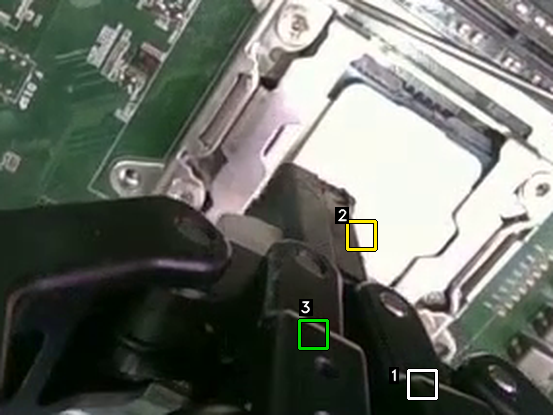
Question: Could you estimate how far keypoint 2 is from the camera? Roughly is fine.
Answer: about 19 centimeters

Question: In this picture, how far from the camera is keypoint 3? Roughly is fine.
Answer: about 10 centimeters

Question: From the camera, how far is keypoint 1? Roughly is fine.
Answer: about 10 centimeters

